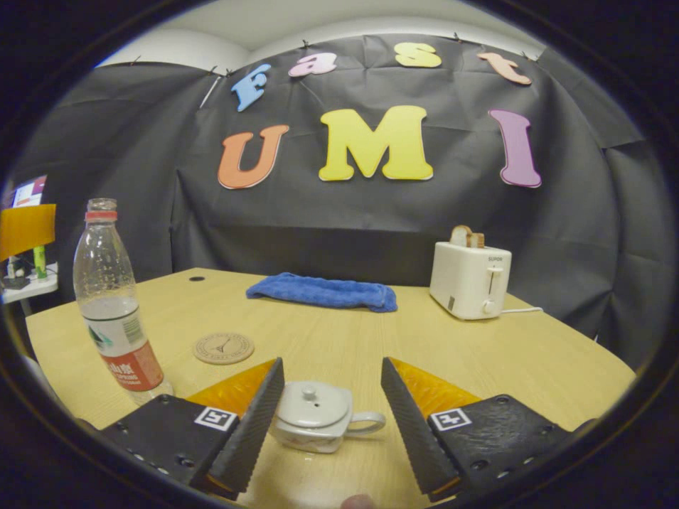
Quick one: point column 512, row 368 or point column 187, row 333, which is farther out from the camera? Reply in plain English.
Out of point column 187, row 333 and point column 512, row 368, the one further from the camera is point column 187, row 333.
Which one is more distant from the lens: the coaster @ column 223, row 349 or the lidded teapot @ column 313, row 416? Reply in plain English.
Given the coaster @ column 223, row 349 and the lidded teapot @ column 313, row 416, the farther one from the lens is the coaster.
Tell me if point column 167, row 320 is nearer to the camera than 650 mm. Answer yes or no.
Yes
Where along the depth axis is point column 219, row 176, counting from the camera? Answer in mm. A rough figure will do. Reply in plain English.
In camera coordinates, point column 219, row 176 has a depth of 828 mm.
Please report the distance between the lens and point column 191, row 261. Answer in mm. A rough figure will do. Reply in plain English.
From where the picture was taken, point column 191, row 261 is about 888 mm away.
